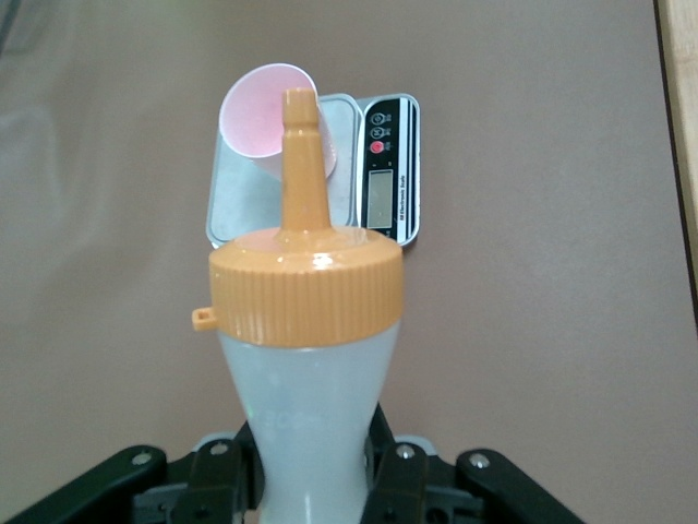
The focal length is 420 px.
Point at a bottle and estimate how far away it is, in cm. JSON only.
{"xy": [307, 310], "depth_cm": 9.6}
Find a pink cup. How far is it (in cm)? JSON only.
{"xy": [251, 119], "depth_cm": 31.7}
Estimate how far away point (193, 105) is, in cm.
49.0
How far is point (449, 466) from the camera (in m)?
0.114
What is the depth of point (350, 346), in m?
0.102
